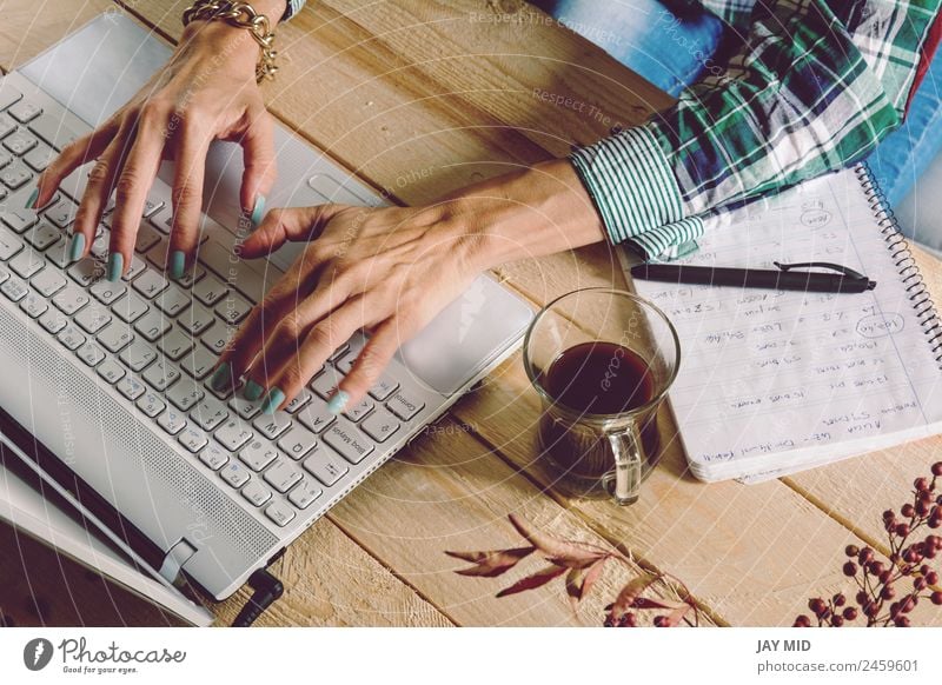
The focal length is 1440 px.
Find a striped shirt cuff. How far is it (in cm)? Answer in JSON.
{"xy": [636, 192], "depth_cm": 83.7}
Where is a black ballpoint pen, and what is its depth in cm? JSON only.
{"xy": [761, 276], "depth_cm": 81.2}
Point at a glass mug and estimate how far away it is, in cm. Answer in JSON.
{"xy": [601, 387], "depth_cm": 74.7}
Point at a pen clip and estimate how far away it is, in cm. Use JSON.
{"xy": [823, 266], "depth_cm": 81.2}
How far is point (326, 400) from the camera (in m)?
0.78
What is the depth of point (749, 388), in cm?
78.1
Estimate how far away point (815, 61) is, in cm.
84.6
